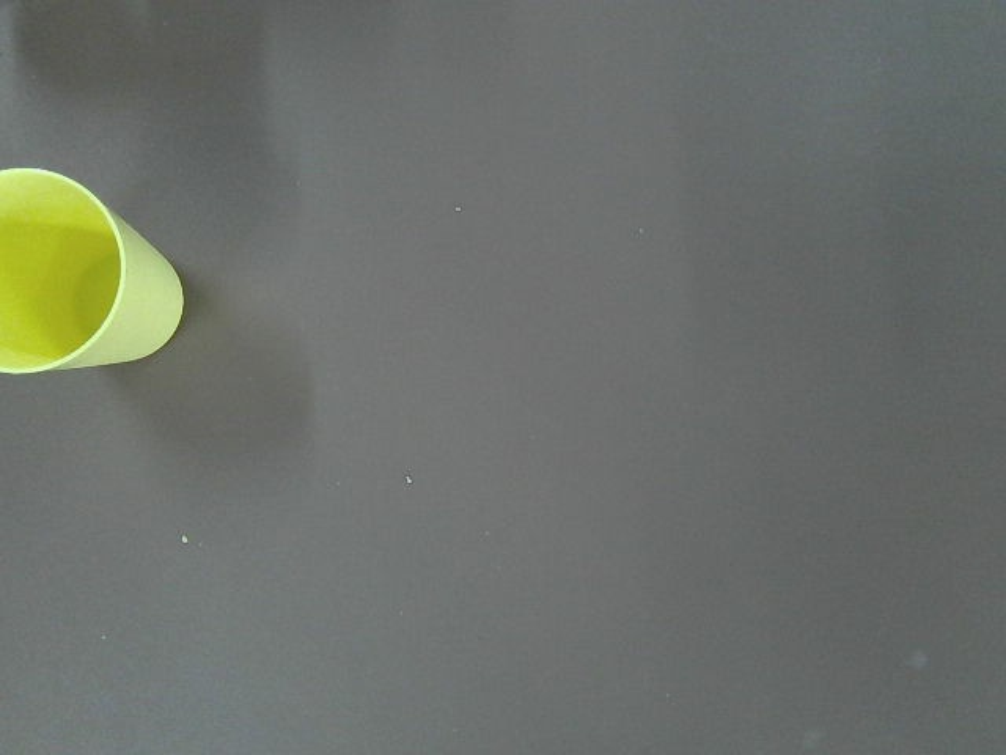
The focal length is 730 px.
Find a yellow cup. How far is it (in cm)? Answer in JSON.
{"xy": [88, 294], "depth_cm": 34.2}
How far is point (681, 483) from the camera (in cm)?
35.6
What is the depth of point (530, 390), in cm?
35.4
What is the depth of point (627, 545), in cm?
35.4
